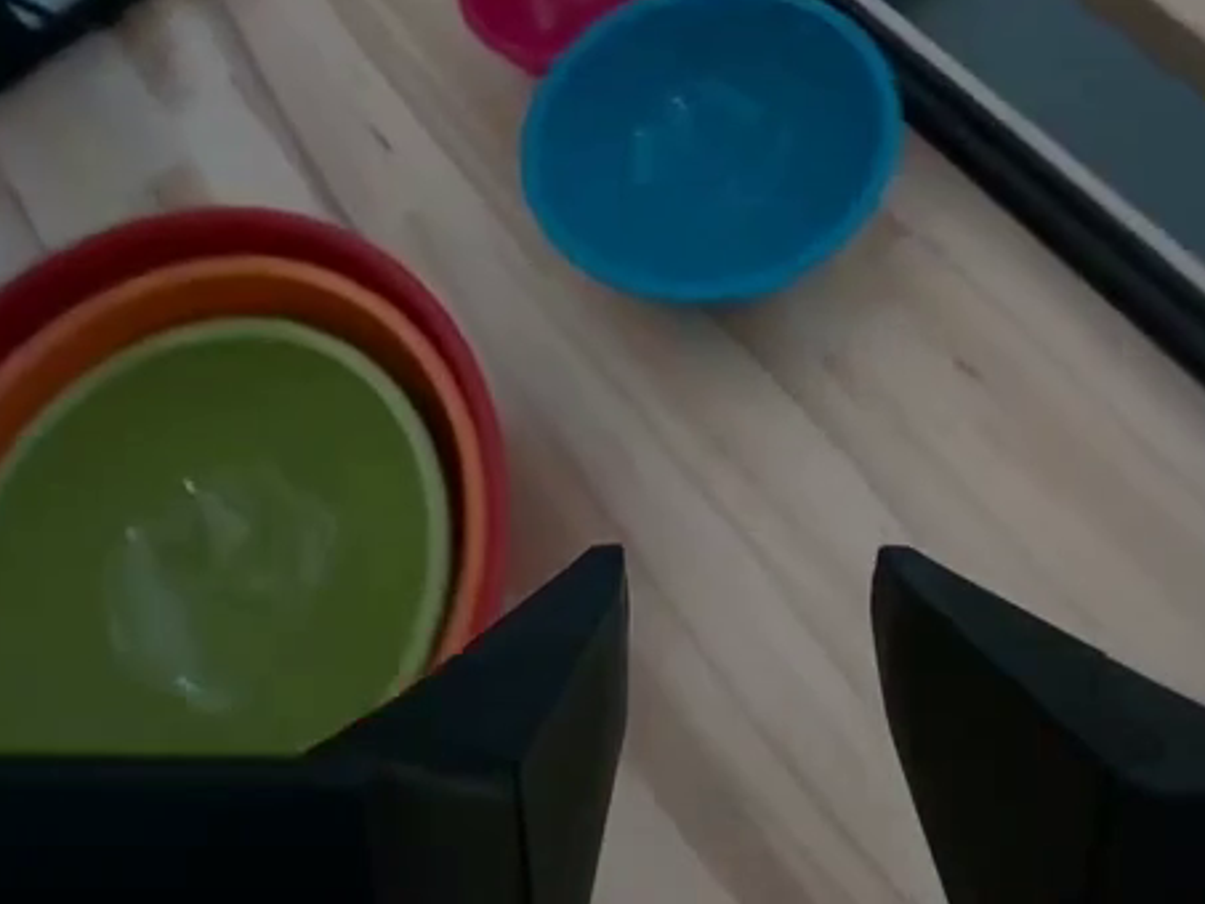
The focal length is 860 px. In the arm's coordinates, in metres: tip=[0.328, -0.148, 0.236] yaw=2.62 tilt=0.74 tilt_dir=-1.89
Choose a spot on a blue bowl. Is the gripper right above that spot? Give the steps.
Blue bowl: pixel (708, 134)
Where the gripper would land: (799, 699)
Offset right in the picture ≈ -0.028 m
Offset up in the picture ≈ 0.251 m
Picture right, in the arm's axes = (cos(yaw), sin(yaw)) = (cos(2.62), sin(2.62)) = (-0.867, 0.498)
Picture up, in the arm's axes = (-sin(yaw), cos(yaw)) = (-0.498, -0.867)
Move = offset right · picture right + offset up · picture up = -0.028 · (-0.867, 0.498) + 0.251 · (-0.498, -0.867) = (-0.101, -0.232) m
Target = tip + move = (0.328, -0.148) + (-0.101, -0.232) = (0.227, -0.380) m
Length of the move = √((-0.101)² + (-0.232)²) = 0.253 m
Lined up (within 0.02 m)? 0.253 ≥ 0.02, so no
